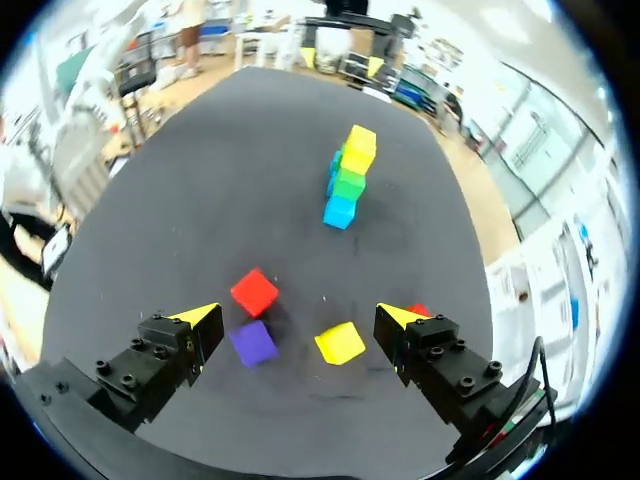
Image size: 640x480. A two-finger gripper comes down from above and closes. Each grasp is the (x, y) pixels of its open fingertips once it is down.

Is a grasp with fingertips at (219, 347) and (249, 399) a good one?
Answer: No

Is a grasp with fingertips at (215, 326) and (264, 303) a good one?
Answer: No

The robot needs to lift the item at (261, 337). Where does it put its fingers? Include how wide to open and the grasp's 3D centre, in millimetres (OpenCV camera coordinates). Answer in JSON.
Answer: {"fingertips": [[228, 354], [279, 333]], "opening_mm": 52, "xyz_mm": [-47, 100, 167]}

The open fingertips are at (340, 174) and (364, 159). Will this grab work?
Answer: No

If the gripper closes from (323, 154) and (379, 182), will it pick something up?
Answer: Yes

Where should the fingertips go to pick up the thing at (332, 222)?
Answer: [[331, 158], [373, 174]]

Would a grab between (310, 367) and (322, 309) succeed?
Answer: No

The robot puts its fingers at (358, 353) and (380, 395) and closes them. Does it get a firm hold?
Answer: No

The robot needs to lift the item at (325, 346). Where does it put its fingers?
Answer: [[325, 372], [342, 315]]

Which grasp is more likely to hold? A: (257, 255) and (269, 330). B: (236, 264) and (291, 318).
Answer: B

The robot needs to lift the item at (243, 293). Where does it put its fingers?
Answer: [[224, 272], [288, 323]]

